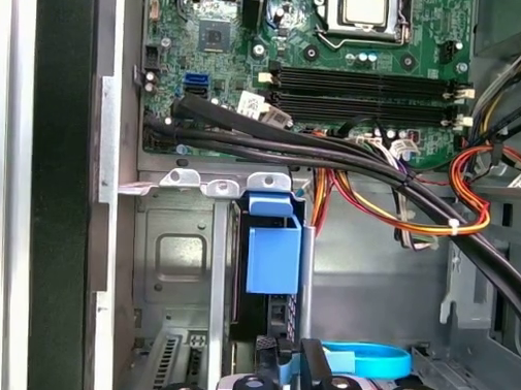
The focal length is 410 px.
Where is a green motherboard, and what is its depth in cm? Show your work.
Pixel: (197, 33)
Opposite edges: (145, 28), (471, 28)
Apparent size = 471 − 145 = 326 px
Real size ≈ 24.7 cm
Distance from the camera = focal length × real size / apparent size = 410 × 24.7 / 326 = 31.1 cm
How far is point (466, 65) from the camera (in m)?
0.314
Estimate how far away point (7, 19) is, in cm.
29.4
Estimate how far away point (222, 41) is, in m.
0.293
